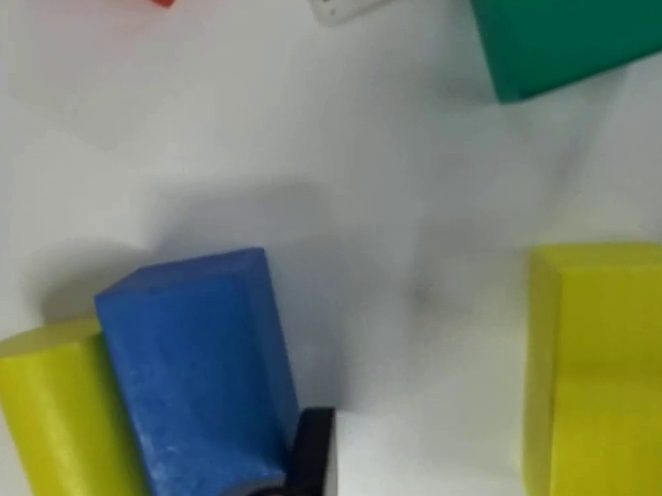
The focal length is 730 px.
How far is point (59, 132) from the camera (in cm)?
15.9
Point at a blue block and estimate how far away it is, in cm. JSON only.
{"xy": [186, 386], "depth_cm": 14.3}
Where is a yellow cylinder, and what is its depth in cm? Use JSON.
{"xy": [65, 418], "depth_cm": 14.8}
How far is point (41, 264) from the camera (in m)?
0.169
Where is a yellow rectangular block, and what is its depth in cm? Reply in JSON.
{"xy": [627, 397], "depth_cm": 13.9}
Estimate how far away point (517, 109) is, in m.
0.157
